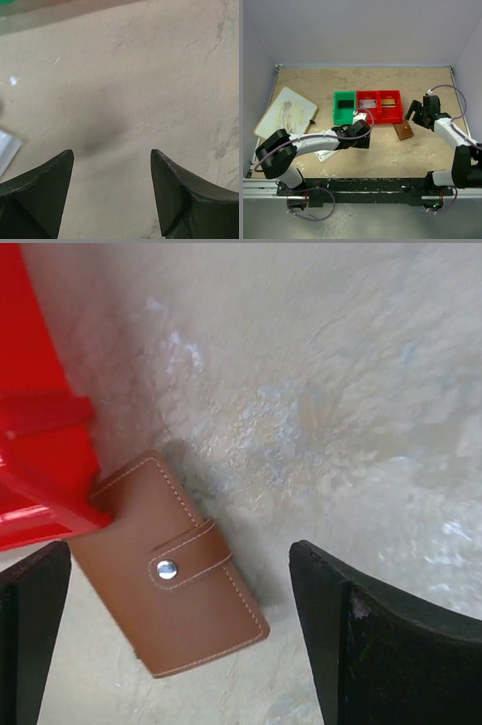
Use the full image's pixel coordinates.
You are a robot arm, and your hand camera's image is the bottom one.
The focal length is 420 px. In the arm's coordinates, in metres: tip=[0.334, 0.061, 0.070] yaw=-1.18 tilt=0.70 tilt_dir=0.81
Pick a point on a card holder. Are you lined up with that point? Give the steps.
Card holder: pixel (175, 575)
Going straight down, the gripper lands at: (221, 506)
Gap right in the picture: about -0.016 m
Gap up in the picture: about -0.029 m
Picture right, in the arm's axes = (cos(yaw), sin(yaw)) = (cos(-1.18), sin(-1.18)) = (0.381, -0.925)
Picture up, in the arm's axes = (-sin(yaw), cos(yaw)) = (0.925, 0.381)
Move = gap right * picture right + gap up * picture up = -0.016 * (0.381, -0.925) + (-0.029) * (0.925, 0.381) = (-0.033, 0.004) m
New position = tip + move = (0.334, 0.061) + (-0.033, 0.004) = (0.301, 0.065) m
Length of the move = sqrt((-0.033)^2 + 0.004^2) = 0.033 m
Lined up (within 0.02 m)? 0.033 >= 0.02, so no
